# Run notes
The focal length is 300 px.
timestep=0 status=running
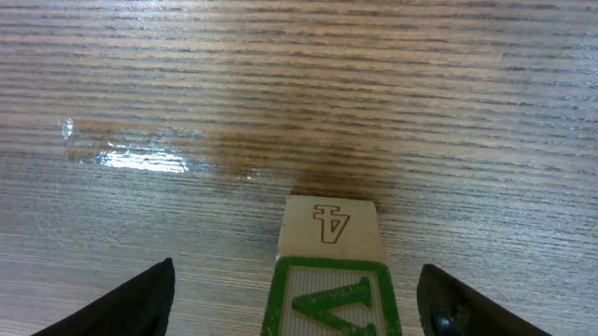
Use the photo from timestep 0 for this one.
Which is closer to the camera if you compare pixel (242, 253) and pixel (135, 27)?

Pixel (135, 27).

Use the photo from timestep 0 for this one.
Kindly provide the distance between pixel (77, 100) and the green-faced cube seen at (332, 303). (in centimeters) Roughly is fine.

10 cm.

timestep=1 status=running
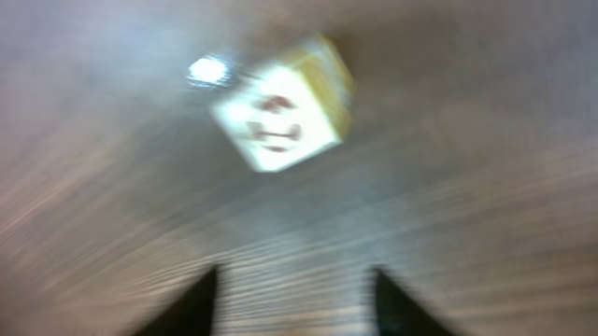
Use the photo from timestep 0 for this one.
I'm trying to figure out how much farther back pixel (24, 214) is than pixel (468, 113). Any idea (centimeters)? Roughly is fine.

4 cm.

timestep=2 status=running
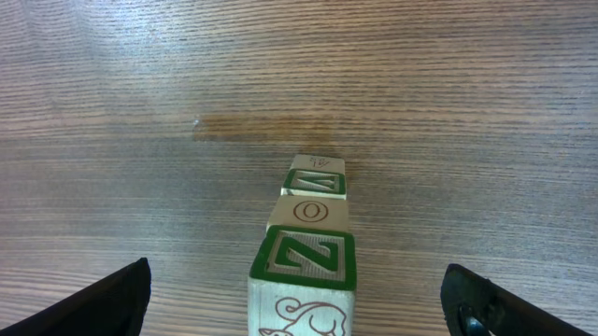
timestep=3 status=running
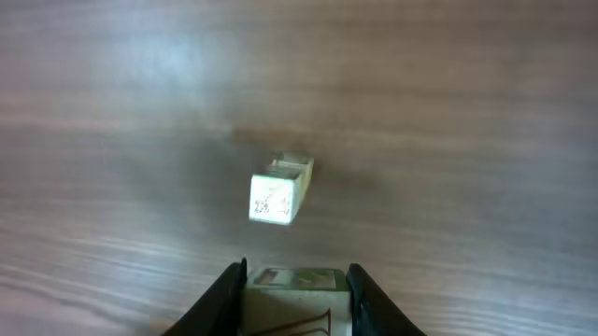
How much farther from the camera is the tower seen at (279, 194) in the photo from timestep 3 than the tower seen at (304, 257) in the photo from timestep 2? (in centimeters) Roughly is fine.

11 cm.

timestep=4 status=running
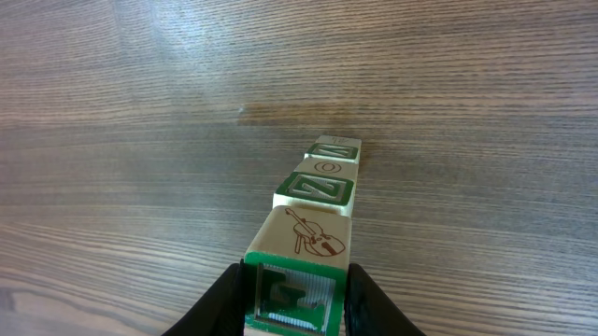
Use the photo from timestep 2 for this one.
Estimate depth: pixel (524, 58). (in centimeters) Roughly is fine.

16 cm.

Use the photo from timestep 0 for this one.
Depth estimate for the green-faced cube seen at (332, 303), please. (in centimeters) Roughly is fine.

7 cm.

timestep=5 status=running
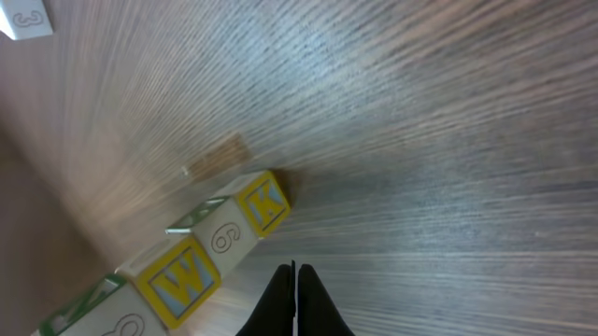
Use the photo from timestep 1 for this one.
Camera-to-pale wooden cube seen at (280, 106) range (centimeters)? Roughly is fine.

9 cm.

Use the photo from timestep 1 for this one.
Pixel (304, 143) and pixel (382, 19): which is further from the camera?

Pixel (382, 19).

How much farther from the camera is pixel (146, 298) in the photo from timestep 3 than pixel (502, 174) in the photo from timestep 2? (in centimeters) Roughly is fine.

21 cm.

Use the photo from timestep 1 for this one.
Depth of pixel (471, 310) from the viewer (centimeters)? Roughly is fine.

24 cm.

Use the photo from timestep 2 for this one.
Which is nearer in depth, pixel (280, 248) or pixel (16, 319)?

Pixel (280, 248).

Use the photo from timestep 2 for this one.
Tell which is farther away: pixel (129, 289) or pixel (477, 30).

Pixel (477, 30).

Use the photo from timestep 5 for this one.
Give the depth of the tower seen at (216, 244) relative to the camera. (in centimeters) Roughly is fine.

15 cm.

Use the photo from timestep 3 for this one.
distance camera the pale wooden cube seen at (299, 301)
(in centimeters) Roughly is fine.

8 cm.

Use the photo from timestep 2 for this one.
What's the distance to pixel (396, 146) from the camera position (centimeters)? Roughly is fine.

19 cm.

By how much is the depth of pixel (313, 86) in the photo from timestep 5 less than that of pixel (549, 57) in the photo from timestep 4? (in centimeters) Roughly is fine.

5 cm.

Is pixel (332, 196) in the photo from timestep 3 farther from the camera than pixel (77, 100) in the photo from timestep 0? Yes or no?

Yes.

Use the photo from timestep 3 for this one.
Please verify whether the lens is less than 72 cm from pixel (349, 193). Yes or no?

Yes.

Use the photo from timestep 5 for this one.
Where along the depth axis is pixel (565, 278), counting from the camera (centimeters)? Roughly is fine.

11 cm.

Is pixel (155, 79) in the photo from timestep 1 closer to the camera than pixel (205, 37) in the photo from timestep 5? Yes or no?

No.

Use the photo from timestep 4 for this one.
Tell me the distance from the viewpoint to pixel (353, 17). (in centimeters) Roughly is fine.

20 cm.

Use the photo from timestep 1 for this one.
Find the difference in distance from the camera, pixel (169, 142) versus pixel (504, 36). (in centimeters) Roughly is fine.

8 cm.

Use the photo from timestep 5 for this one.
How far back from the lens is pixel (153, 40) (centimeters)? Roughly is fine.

19 cm.

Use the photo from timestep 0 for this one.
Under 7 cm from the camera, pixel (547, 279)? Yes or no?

No.

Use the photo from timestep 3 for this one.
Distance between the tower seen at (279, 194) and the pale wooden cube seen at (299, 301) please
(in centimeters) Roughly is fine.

13 cm.

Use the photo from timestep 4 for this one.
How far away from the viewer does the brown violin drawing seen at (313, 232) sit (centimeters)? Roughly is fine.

10 cm.

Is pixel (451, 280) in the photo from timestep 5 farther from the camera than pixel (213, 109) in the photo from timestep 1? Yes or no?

No.

